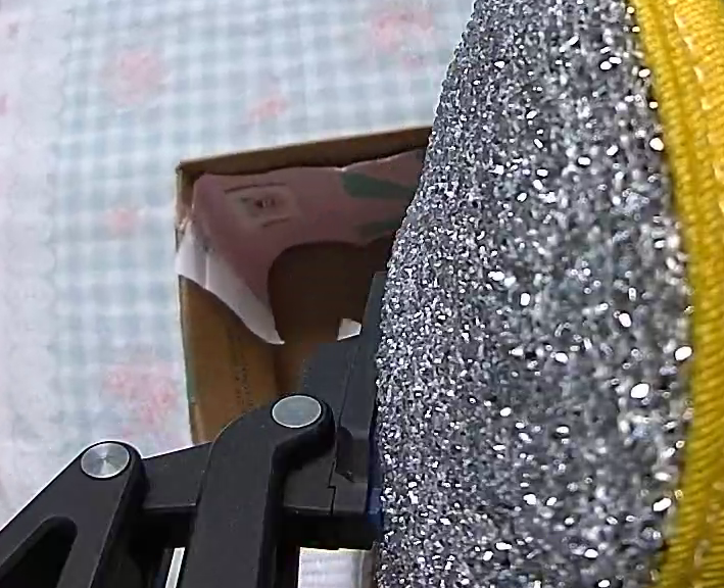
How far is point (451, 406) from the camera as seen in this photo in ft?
0.24

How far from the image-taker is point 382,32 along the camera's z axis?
14.11 inches

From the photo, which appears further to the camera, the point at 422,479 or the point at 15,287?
the point at 15,287

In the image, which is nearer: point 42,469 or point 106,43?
point 42,469

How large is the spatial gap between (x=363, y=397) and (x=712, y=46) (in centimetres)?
7.0

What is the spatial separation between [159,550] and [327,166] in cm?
19.3

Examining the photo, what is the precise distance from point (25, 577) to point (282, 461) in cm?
3.8

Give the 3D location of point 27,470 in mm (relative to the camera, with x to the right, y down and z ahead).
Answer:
(-198, 115, 328)

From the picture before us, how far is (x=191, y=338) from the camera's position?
9.08 inches

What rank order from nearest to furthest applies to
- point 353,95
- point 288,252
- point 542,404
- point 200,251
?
point 542,404 < point 200,251 < point 288,252 < point 353,95

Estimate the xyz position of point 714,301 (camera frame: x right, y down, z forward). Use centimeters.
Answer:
(2.7, 0.2, 4.4)

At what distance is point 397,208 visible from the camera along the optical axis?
0.29 meters

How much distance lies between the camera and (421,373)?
8.2 centimetres

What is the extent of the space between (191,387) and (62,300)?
167 mm

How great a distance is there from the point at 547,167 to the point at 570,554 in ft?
0.13

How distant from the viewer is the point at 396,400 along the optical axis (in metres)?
0.09

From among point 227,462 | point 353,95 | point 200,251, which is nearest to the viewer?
point 227,462

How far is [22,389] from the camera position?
33.7 centimetres

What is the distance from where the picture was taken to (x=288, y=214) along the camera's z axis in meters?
0.29

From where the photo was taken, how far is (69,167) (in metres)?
0.36

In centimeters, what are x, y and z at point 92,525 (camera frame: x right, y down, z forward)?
(-3.2, 2.9, 6.7)

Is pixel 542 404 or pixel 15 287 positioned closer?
pixel 542 404

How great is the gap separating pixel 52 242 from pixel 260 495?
33.4 cm
